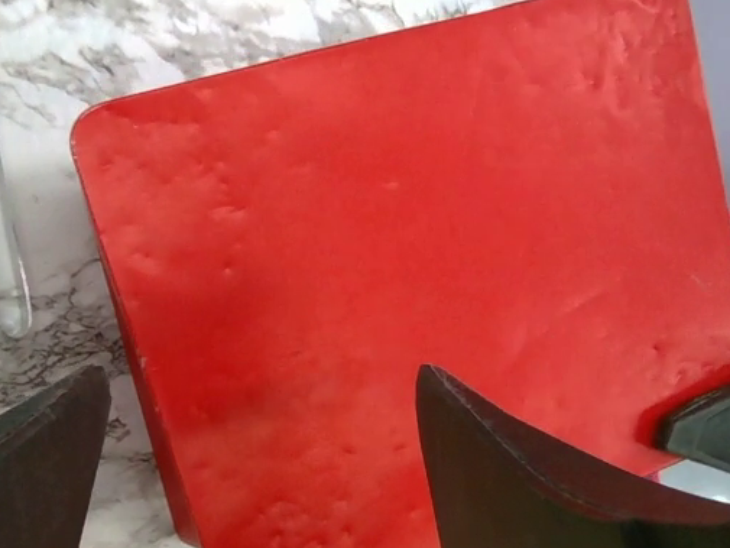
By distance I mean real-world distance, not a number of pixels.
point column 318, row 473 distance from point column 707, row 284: 7in
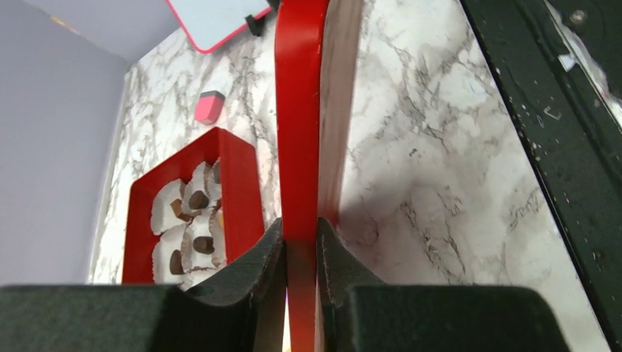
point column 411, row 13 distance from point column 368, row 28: 2in
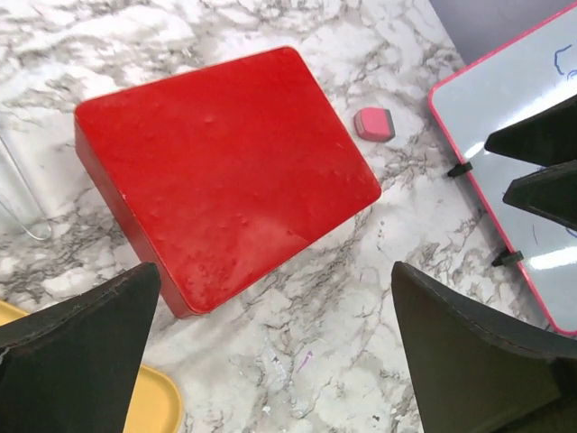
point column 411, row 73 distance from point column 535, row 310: 17in
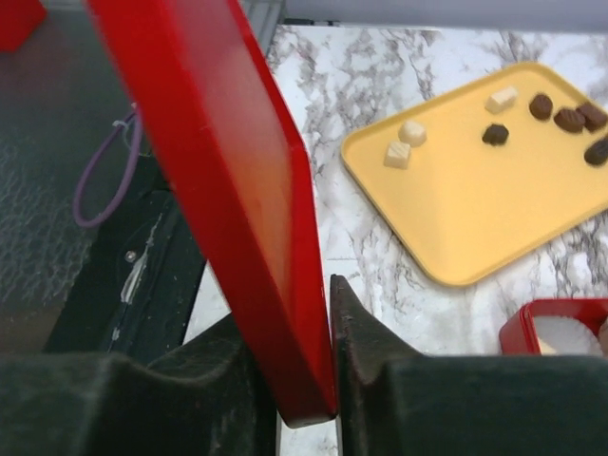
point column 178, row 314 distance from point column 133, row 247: 4in
